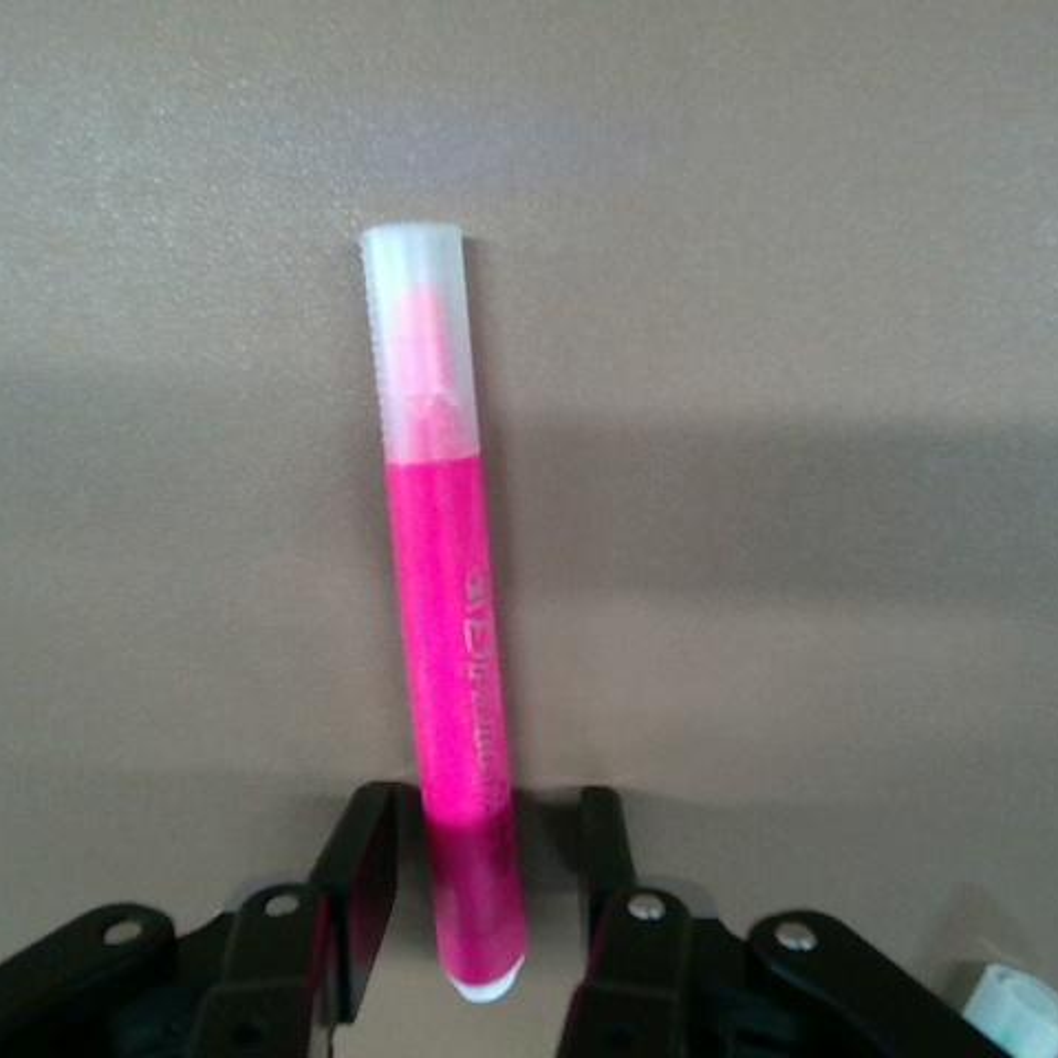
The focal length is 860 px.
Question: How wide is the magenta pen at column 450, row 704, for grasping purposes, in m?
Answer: 0.016

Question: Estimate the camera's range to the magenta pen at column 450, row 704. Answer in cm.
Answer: 13.9

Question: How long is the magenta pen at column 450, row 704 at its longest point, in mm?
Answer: 130

